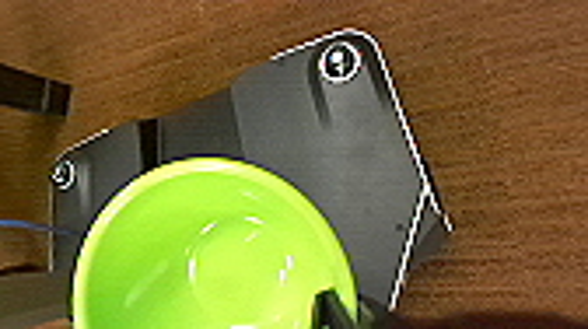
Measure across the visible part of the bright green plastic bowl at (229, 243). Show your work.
Real size ≈ 11.5 cm
Endpoints: (85, 243), (337, 243)
Apparent size = 337 − 85 = 252 px
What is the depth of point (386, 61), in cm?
56.2
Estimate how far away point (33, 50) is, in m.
1.017
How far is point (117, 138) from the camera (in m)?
0.580
